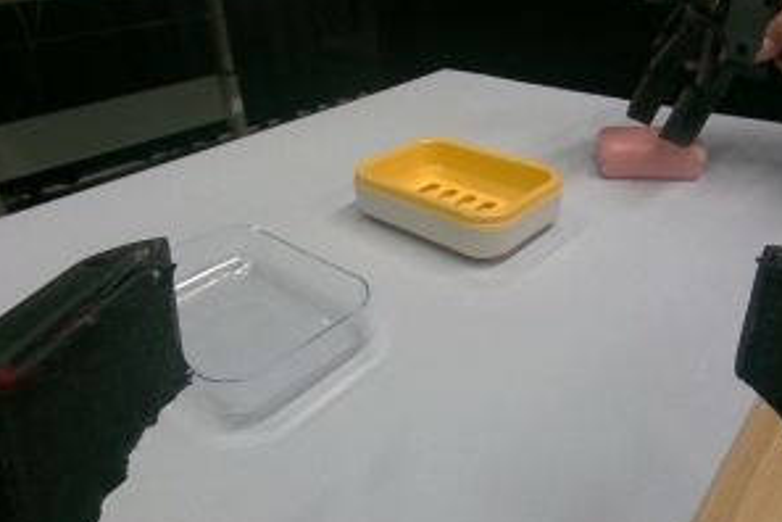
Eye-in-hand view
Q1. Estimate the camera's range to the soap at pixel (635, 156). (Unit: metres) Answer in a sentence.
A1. The soap at pixel (635, 156) is at a depth of 0.444 metres.

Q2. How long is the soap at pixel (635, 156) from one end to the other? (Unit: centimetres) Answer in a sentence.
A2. In the real world, the longest dimension of the soap at pixel (635, 156) is about 7.9 centimetres.

